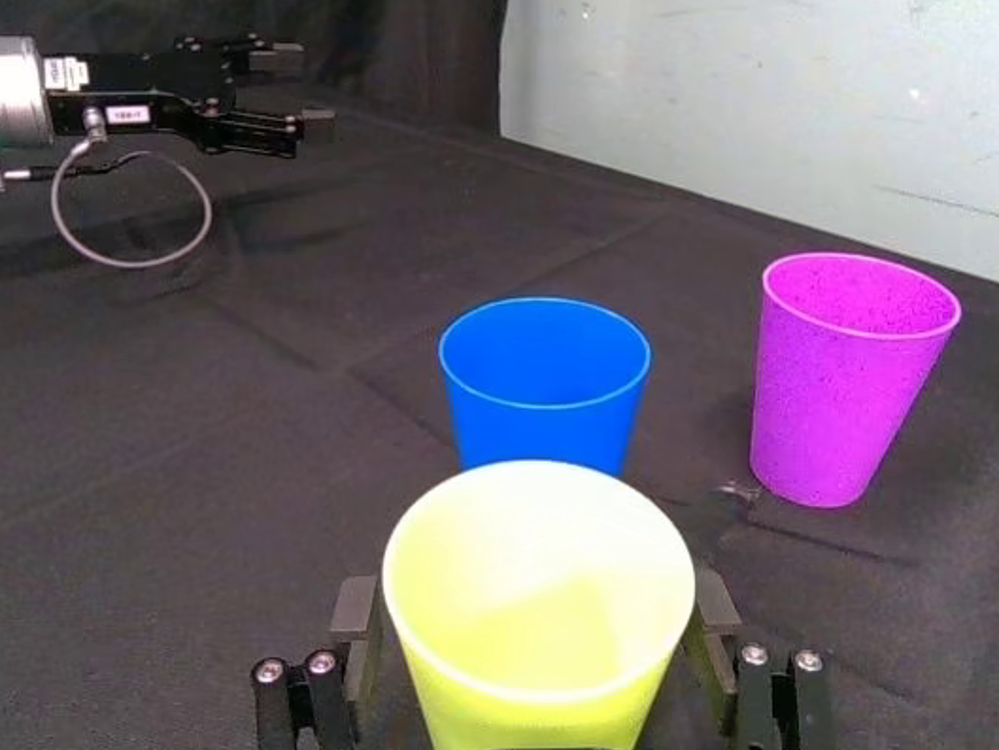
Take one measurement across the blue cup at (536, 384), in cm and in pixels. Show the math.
True size ~ 5.6 cm
Endpoints: (447, 381), (643, 388)
Apparent size = sqrt((643 - 447)**2 + (388 - 381)**2) = 196 px
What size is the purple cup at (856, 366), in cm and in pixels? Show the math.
True size ~ 9.4 cm
Endpoints: (845, 505), (865, 256)
Apparent size = sqrt((865 - 845)**2 + (505 - 256)**2) = 250 px
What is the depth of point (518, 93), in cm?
103.9
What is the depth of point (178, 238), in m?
0.505
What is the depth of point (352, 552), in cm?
26.6
